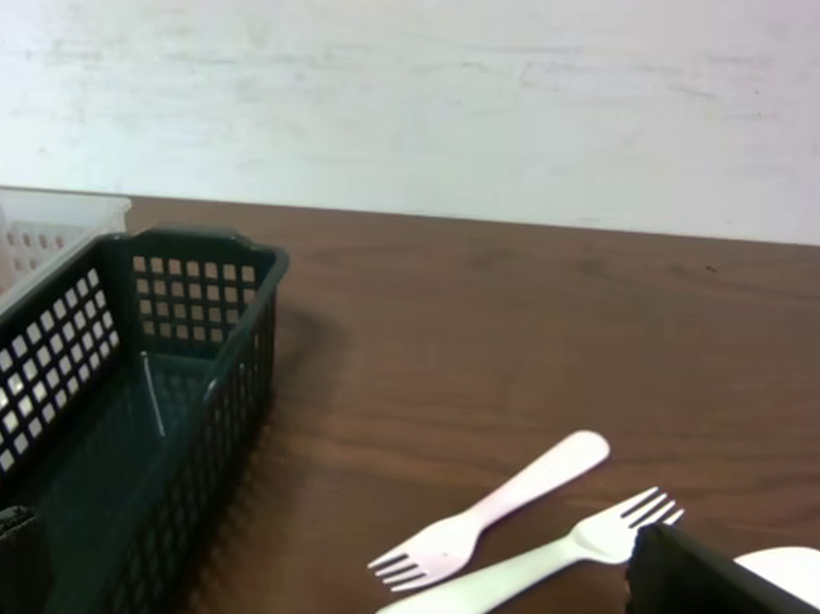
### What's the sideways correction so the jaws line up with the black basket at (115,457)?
left by 122 millimeters

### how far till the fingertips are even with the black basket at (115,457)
209 millimeters

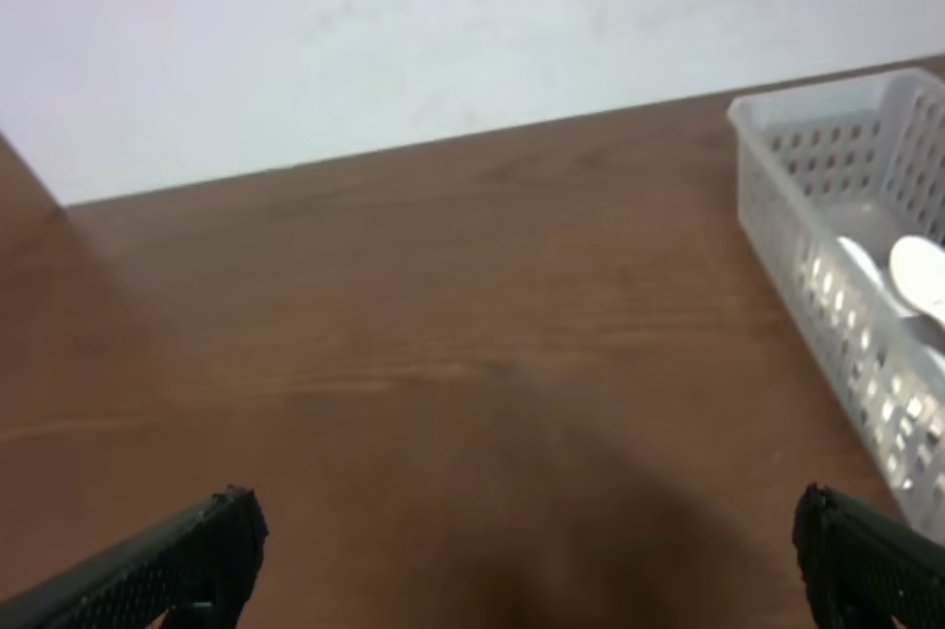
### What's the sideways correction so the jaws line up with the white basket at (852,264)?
right by 148 millimeters

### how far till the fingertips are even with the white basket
168 millimeters

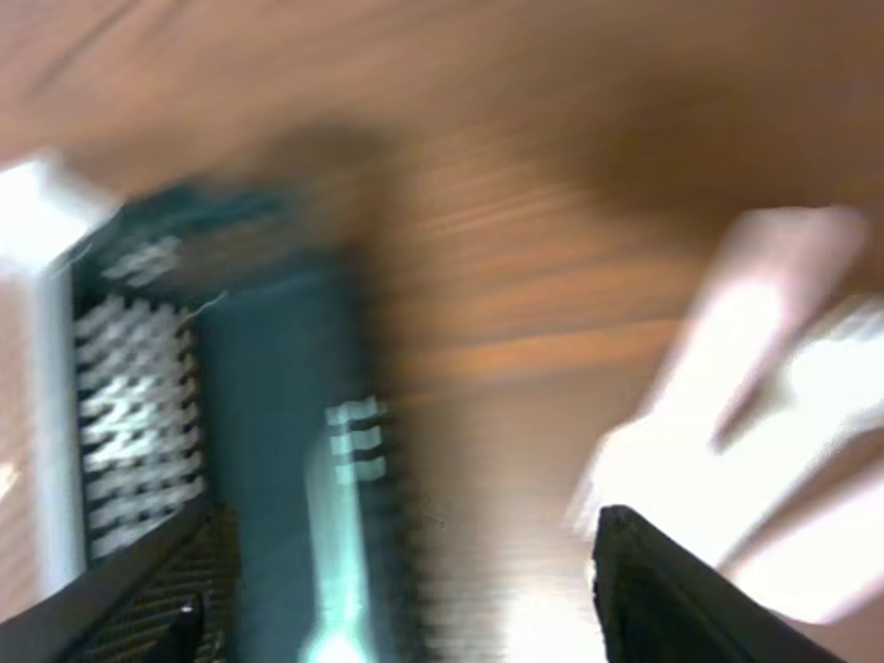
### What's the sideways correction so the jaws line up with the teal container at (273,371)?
left by 74 millimeters

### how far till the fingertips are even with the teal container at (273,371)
201 millimeters

